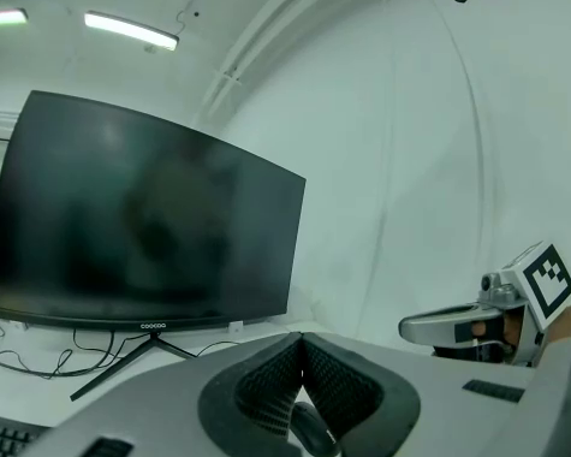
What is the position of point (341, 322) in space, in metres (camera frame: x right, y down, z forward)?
(0.194, 0.327, 0.560)

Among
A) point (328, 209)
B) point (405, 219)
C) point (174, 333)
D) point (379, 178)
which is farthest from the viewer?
point (328, 209)

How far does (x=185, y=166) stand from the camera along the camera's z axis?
290mm

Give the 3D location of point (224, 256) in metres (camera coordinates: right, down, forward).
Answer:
(-0.119, 0.053, 0.341)

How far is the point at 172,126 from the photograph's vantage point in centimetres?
26.8

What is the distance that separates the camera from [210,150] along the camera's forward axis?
314 mm

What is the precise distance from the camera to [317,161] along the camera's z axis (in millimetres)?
844

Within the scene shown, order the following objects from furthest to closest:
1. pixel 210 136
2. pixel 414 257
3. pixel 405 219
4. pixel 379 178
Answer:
pixel 379 178, pixel 405 219, pixel 414 257, pixel 210 136

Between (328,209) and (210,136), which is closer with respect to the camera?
(210,136)

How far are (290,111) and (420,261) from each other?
1.248m

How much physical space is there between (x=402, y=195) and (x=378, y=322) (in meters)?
0.403

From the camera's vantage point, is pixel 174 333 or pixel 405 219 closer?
pixel 174 333

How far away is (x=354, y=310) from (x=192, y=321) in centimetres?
47.9

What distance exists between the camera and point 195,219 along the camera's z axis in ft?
1.001

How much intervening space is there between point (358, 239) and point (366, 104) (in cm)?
60.3

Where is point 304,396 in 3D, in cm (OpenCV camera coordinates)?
(3.2, 32.9, 27.1)

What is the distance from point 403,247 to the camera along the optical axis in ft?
1.526

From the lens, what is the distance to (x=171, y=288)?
0.280 meters

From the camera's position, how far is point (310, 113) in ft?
3.219

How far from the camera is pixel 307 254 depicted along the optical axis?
0.769 metres

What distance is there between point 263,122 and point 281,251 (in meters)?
1.481

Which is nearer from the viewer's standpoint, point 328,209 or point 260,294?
point 260,294

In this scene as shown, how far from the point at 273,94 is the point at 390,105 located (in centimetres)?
133.6
